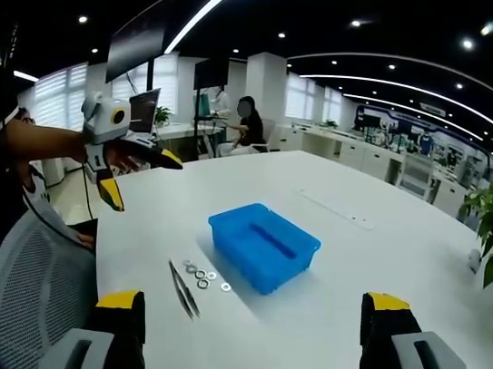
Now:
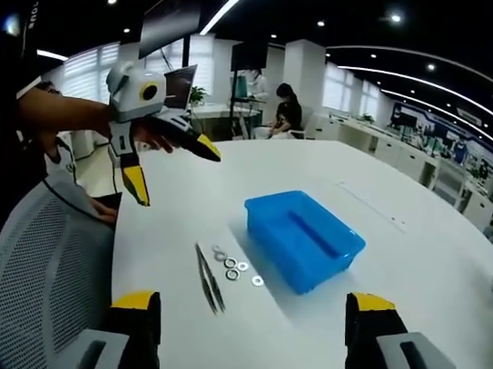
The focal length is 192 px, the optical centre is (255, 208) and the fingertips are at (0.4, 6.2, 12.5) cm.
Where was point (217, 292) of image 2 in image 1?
[191, 300]
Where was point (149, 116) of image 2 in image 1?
[118, 139]
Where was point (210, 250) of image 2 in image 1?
[182, 265]
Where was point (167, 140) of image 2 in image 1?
[134, 159]
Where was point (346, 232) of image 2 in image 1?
[303, 236]
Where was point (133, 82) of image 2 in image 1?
[104, 109]
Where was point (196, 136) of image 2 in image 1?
[161, 150]
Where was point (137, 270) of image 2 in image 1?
[118, 283]
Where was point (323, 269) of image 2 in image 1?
[285, 271]
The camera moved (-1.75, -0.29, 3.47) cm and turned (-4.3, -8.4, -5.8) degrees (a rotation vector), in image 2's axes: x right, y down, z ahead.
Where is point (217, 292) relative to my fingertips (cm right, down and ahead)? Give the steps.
In image 1: (191, 300)
Lens distortion: too large to triangulate
Depth by eye ≈ 22.2 cm
Right of the camera ≈ -4.7 cm
Down from the camera ≈ 10.5 cm
Offset = (right, down, depth) − fingertips = (-4.7, 10.5, 22.2) − (0.4, 6.2, 12.5) = (-5.1, 4.3, 9.7) cm
Would closing now pinch that exact spot? no
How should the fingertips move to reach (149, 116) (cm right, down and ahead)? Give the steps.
In image 1: (118, 139)
Lens distortion: too large to triangulate
Depth by eye ≈ 22.0 cm
Right of the camera ≈ -15.0 cm
Down from the camera ≈ -13.1 cm
Offset = (right, down, depth) − fingertips = (-15.0, -13.1, 22.0) − (0.4, 6.2, 12.5) = (-15.4, -19.3, 9.5) cm
Would closing now pinch that exact spot? no
